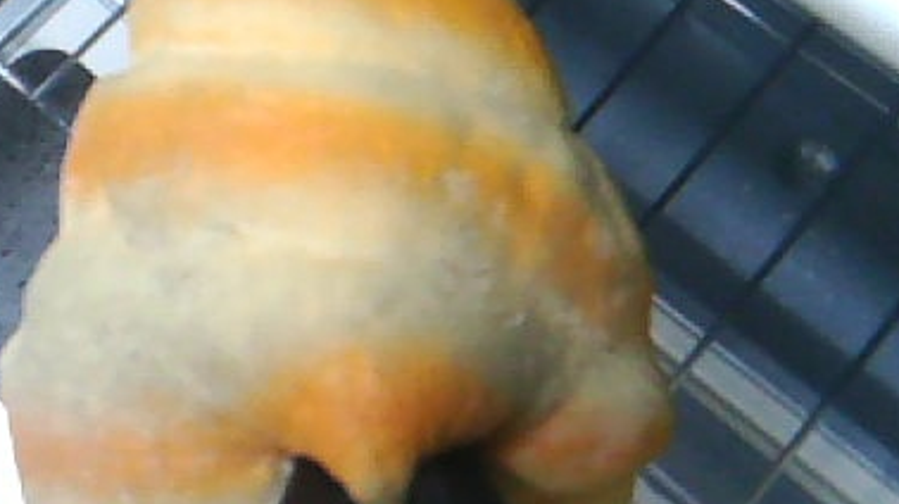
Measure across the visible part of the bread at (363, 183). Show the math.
True span ~ 5.7 cm
Edges: (39, 263), (571, 133)
Apparent span = sqrt((571 - 39)**2 + (263 - 133)**2) = 548 px
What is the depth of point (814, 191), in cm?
27.8
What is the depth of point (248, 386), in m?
0.10
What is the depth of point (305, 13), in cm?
12.0
